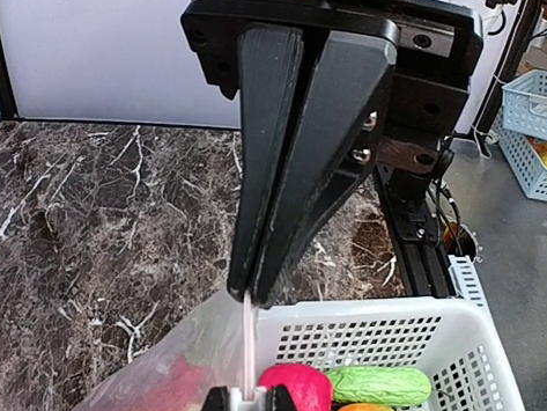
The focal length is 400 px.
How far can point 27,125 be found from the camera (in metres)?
0.639

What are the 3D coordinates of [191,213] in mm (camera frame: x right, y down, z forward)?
(-114, 11, 543)

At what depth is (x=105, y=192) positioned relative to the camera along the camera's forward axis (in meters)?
0.549

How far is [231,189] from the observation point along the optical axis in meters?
0.590

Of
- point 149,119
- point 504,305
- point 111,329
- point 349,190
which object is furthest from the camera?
point 149,119

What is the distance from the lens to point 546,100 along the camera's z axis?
575 millimetres

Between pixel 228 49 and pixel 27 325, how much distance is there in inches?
16.39

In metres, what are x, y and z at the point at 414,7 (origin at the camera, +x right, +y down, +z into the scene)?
(0.045, -0.060, 0.107)

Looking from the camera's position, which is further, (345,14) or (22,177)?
(22,177)

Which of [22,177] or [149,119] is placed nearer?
[22,177]

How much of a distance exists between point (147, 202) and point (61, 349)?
245 millimetres

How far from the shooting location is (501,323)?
18.70 inches

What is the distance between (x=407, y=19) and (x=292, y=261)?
82mm

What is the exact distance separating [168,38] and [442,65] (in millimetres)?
622

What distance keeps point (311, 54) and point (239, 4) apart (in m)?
0.030

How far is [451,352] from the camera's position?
0.374 m

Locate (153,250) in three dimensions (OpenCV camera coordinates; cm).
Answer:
(-15.3, 5.8, 49.0)

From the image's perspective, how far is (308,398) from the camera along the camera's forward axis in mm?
307

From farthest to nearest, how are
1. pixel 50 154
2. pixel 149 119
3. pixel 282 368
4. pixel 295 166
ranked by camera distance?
pixel 149 119
pixel 50 154
pixel 282 368
pixel 295 166

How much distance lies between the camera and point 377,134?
0.131m

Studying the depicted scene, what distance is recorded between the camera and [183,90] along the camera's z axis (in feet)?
2.318

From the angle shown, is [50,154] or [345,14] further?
[50,154]

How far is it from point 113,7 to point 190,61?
0.171 meters
